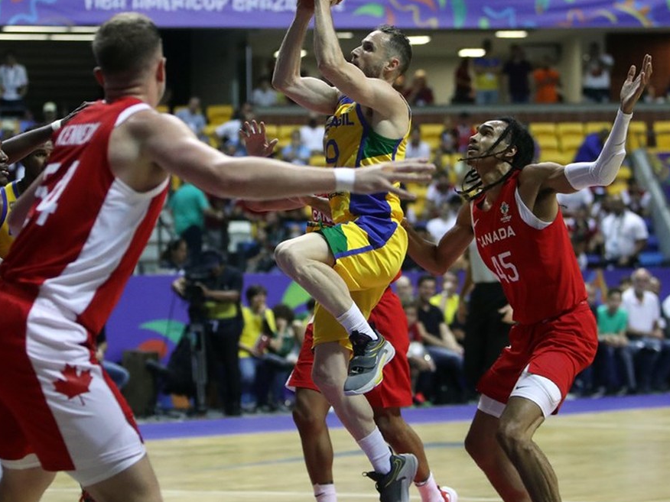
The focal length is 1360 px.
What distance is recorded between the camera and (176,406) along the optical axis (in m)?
16.1

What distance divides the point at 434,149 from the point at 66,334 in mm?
19554

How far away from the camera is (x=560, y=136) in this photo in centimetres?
2561

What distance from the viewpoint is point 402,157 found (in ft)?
22.3

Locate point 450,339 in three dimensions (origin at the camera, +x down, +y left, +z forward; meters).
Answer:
(1.07, -1.39, 16.45)

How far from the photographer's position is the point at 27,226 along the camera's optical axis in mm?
4367

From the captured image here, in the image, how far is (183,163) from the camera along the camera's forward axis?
4162 millimetres

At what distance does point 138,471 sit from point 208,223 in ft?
44.8

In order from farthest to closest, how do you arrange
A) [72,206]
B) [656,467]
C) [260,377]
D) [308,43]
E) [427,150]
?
[308,43], [427,150], [260,377], [656,467], [72,206]

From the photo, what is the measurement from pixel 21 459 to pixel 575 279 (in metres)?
3.03

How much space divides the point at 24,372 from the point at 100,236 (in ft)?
1.60

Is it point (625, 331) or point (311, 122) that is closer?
point (625, 331)

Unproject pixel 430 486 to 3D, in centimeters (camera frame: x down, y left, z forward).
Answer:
(120, -48, 697)

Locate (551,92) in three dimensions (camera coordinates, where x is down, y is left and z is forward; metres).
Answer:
(-3.19, -4.33, 27.46)

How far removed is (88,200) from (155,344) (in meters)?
11.7

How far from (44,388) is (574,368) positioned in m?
2.97

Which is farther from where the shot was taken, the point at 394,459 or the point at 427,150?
the point at 427,150

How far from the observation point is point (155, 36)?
438 centimetres

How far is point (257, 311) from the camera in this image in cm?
1603

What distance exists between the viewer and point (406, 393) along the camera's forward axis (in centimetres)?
729

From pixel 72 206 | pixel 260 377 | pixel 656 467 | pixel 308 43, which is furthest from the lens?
pixel 308 43

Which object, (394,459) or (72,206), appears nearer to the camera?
(72,206)

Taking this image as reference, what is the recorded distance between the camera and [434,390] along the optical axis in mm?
16804
